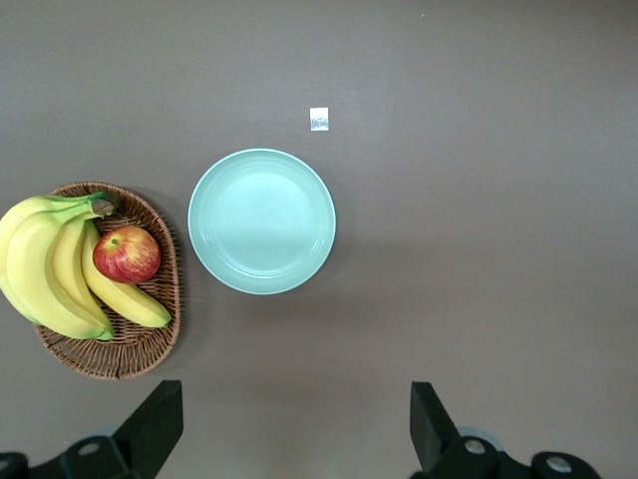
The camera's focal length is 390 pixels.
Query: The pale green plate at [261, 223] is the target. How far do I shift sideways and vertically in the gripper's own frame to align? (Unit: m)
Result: Left 0.074 meters, then up 0.058 meters.
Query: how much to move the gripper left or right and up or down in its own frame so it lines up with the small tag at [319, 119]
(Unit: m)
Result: Right 0.006 meters, then up 0.198 meters.
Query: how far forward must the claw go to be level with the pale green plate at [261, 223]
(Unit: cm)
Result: 37.9 centimeters.
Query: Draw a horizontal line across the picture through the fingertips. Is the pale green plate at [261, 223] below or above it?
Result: Above.
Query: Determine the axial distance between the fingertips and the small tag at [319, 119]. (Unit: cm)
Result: 37.3 centimeters.
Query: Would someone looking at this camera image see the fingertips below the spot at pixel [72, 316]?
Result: Yes.
